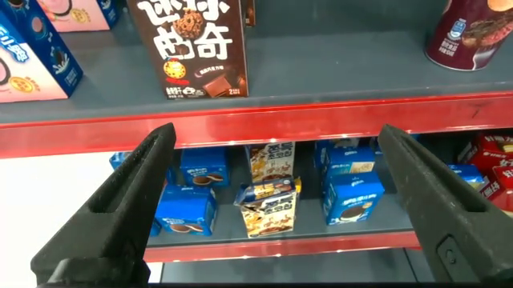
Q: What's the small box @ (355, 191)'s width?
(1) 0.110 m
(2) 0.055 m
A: (1) 0.110 m
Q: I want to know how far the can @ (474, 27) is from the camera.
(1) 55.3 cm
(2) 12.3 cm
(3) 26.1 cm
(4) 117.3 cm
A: (3) 26.1 cm
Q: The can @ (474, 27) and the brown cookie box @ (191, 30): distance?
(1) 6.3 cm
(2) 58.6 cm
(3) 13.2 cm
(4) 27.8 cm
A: (4) 27.8 cm
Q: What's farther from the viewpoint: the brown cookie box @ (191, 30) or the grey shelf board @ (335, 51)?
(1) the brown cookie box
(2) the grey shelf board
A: (2) the grey shelf board
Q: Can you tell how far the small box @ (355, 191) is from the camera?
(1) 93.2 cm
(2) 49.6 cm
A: (2) 49.6 cm
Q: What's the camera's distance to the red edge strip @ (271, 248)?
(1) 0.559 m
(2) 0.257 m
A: (1) 0.559 m
